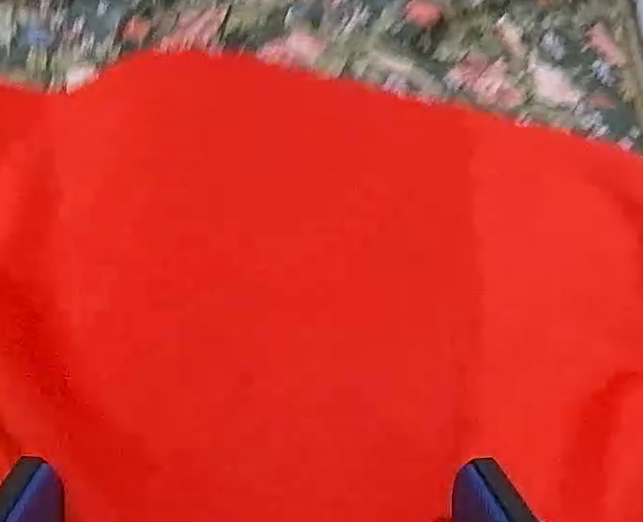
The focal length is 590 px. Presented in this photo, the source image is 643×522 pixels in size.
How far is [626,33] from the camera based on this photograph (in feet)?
1.885

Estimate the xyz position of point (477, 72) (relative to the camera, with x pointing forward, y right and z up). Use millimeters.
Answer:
(424, 121, 145)

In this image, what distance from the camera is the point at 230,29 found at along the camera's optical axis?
1.390ft

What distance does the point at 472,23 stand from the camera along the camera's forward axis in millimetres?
436

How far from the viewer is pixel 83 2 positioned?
1.579 ft

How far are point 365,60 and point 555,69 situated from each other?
244 mm

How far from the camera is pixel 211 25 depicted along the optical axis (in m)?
0.441

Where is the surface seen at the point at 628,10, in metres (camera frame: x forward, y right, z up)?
(0.618, 0.388, 0.318)

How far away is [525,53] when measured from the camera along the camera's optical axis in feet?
1.505

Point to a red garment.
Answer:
[232,335]

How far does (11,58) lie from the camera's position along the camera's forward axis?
0.454 metres

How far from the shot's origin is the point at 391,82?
0.981 ft
